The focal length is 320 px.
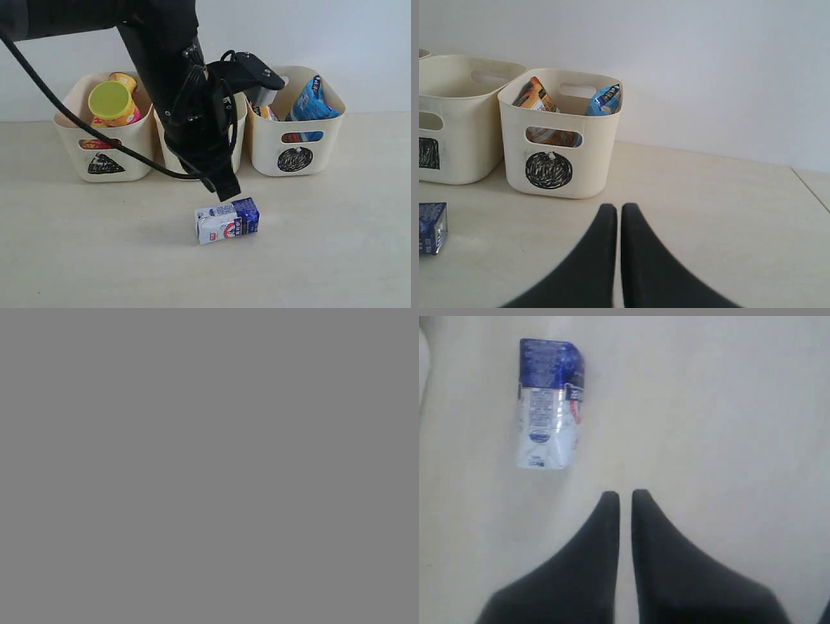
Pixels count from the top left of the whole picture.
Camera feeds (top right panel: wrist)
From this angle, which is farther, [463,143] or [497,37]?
[497,37]

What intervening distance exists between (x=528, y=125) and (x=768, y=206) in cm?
41.3

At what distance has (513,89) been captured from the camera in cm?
50.9

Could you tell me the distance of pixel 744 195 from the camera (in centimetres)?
56.7

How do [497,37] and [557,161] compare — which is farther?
[497,37]

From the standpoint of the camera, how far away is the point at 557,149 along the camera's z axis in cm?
44.1

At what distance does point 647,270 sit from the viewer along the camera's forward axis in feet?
0.241

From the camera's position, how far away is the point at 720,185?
0.587 metres

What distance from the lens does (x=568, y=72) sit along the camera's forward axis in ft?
2.087

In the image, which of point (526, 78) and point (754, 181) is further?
point (754, 181)

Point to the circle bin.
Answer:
(561,142)

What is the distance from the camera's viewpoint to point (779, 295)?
1.220ft

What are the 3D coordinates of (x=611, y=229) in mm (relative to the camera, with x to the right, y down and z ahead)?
(-3, 27, 95)

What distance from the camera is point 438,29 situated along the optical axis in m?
0.634

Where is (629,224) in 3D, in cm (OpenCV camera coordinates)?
(0.2, 2.6, 9.7)

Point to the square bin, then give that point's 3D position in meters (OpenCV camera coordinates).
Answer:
[464, 128], at (-0.220, -0.017, 0.441)

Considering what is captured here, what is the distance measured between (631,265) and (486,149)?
18.13 inches

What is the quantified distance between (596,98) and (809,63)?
0.413 m

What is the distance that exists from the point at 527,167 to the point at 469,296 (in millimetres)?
181
